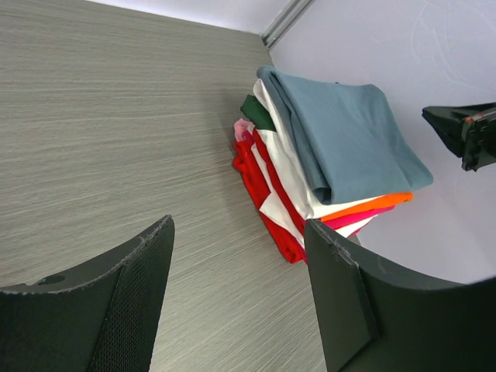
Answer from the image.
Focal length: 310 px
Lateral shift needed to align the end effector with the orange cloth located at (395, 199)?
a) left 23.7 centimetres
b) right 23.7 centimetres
b
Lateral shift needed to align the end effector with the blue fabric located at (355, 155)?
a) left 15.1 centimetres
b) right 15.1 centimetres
b
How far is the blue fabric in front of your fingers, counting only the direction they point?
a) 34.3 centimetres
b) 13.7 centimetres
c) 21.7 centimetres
c
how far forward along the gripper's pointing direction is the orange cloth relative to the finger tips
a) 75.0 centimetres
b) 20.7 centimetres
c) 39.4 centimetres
b
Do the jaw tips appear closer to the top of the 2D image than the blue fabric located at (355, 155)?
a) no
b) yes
a
